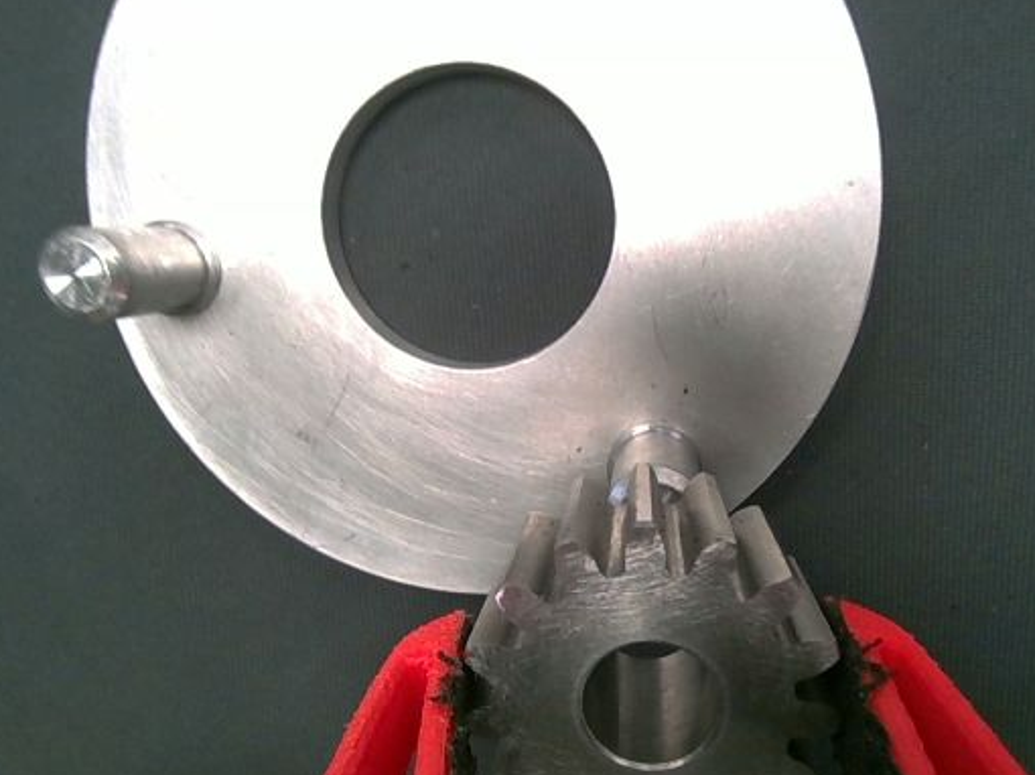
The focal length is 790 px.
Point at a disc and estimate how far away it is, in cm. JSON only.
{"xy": [707, 63], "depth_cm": 12.0}
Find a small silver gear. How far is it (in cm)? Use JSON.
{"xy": [648, 633], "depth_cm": 8.1}
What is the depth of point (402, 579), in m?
0.15
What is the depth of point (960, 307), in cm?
13.3
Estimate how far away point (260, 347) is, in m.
0.14
